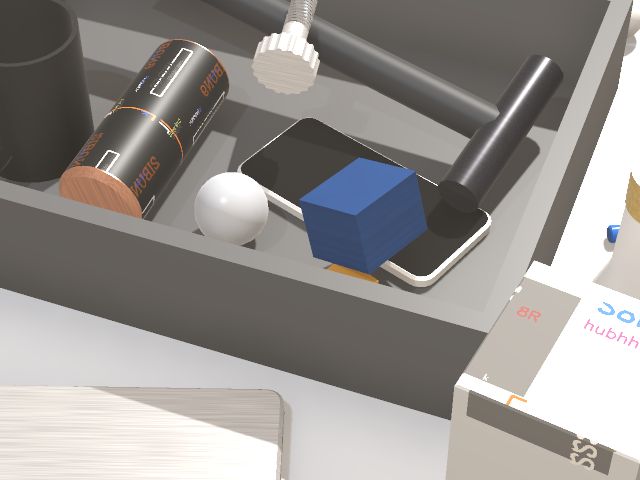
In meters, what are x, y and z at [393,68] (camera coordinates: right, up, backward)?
(0.044, 0.103, -0.883)

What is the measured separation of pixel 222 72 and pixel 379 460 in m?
0.28

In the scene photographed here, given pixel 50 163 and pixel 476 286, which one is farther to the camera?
pixel 50 163

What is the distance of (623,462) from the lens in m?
0.50

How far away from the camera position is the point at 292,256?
847 millimetres

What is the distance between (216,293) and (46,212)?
0.10 metres

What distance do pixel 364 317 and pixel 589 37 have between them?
0.959ft

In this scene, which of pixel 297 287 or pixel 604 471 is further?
pixel 297 287

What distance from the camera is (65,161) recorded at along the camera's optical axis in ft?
2.92

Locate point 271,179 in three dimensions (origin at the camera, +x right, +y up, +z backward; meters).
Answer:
(-0.029, 0.036, -0.881)

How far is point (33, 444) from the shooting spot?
29.19 inches

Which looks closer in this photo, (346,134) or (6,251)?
(6,251)

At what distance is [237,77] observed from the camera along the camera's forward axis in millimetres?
964

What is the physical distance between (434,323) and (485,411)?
20.2 centimetres

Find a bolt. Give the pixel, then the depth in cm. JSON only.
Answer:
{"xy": [289, 53], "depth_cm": 84.9}

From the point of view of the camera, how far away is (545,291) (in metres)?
0.55

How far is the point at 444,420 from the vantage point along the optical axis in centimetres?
76.6

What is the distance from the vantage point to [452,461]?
21.53 inches

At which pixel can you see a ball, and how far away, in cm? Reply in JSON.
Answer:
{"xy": [231, 208], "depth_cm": 82.3}
